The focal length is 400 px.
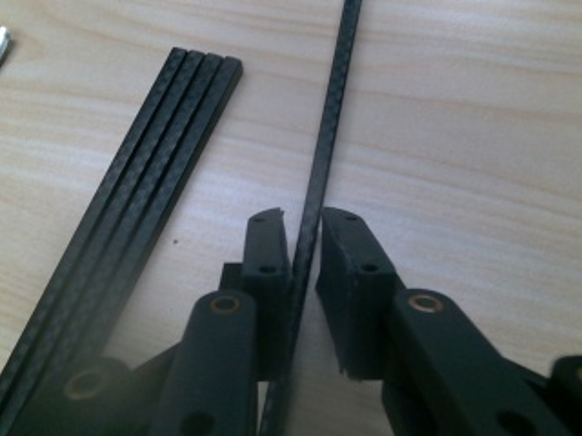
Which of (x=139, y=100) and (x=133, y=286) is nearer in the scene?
(x=133, y=286)

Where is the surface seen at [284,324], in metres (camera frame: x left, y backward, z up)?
(0.001, -0.075, -0.020)

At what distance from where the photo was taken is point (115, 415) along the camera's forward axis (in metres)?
0.050

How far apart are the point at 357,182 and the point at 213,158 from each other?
4.6cm

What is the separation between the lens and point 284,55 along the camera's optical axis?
136 millimetres

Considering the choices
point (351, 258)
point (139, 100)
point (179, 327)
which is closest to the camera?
point (351, 258)

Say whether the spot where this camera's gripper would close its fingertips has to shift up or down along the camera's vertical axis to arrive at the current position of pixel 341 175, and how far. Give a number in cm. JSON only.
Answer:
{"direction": "up", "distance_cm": 1.9}

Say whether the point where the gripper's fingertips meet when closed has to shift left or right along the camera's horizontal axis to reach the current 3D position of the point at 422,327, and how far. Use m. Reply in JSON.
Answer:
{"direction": "right", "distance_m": 0.018}

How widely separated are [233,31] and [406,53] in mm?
61

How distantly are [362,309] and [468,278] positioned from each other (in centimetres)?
5.2

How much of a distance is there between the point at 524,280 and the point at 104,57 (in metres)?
0.155

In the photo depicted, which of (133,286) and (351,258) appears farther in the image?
(133,286)

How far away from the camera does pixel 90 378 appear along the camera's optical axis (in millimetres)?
56

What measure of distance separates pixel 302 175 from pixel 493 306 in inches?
2.54

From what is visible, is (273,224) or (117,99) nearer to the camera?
(273,224)

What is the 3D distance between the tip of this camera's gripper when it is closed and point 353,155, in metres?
0.033

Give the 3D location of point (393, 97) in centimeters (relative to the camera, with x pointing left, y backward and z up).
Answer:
(-3.3, -12.9, 3.9)

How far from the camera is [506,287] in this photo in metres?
0.110

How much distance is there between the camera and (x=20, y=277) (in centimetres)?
11.7

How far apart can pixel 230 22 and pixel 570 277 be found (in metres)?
0.134

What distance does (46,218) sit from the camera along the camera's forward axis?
122 mm

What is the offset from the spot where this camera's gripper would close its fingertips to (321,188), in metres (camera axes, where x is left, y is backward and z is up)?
(-0.007, -0.008, 0.015)

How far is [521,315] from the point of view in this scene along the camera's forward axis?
108mm

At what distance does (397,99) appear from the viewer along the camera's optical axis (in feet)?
0.424

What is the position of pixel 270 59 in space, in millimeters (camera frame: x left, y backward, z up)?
(7, -136, 55)

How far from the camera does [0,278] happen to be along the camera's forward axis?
117mm

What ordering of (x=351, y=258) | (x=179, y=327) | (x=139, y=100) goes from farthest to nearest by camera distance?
(x=139, y=100), (x=179, y=327), (x=351, y=258)
